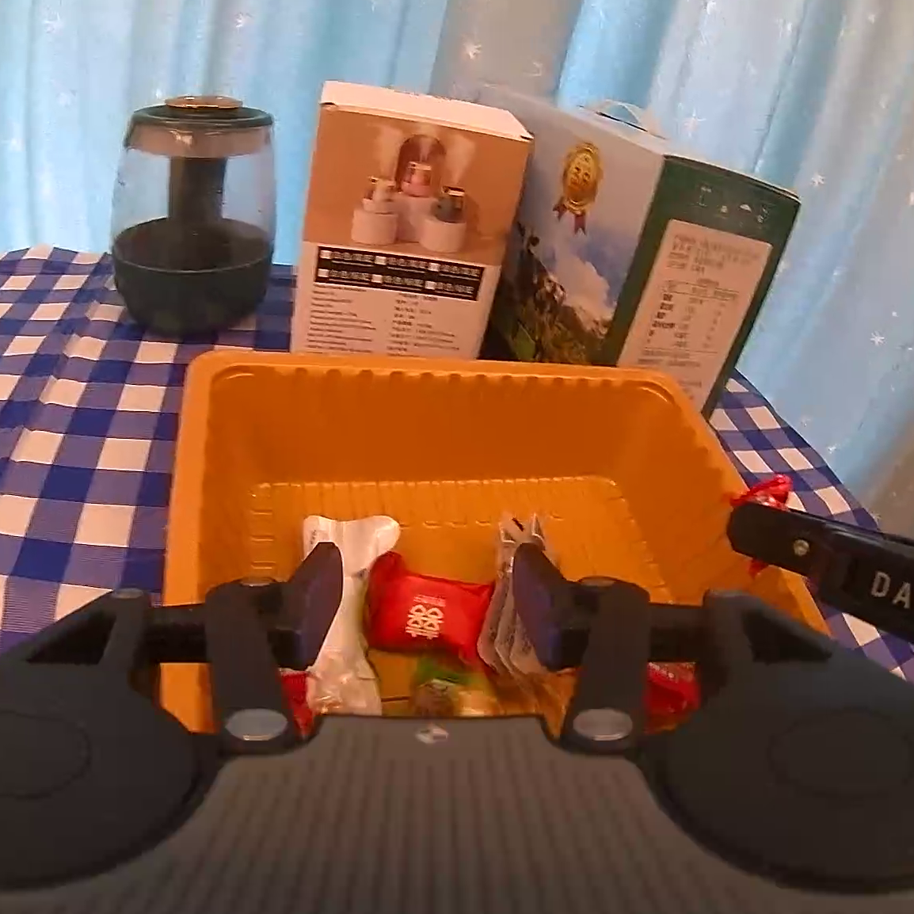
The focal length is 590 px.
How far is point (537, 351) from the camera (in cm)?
41.6
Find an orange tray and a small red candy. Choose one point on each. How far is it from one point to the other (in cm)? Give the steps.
Orange tray: at (628, 480), depth ≈ 34.6 cm
Small red candy: at (413, 612), depth ≈ 23.5 cm
Difference in the image plane ≈ 13.5 cm
Depth difference = 34.6 - 23.5 = 11.1 cm
Distance = √(difference in the image plane² + depth difference²) = √(13.5² + 11.1²) = 17.5 cm
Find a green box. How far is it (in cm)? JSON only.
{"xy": [645, 252], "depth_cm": 30.7}
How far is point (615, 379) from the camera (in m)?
0.326
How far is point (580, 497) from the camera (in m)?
0.343
